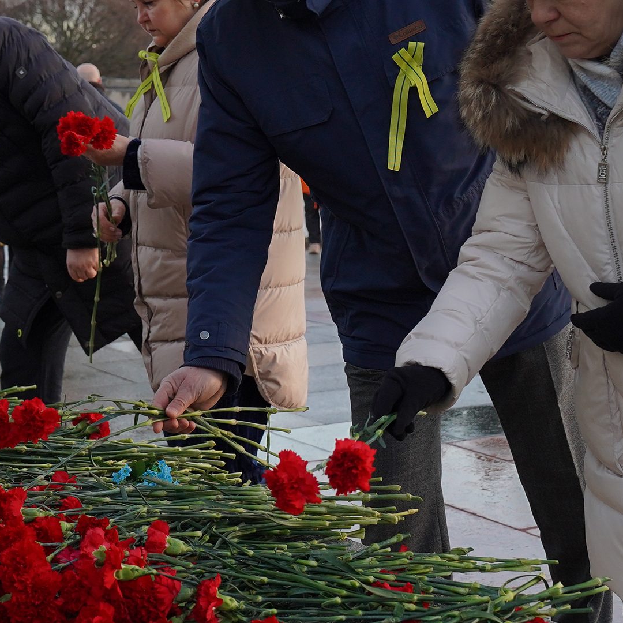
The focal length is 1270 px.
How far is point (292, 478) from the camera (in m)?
1.824
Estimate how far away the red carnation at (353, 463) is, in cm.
185.4
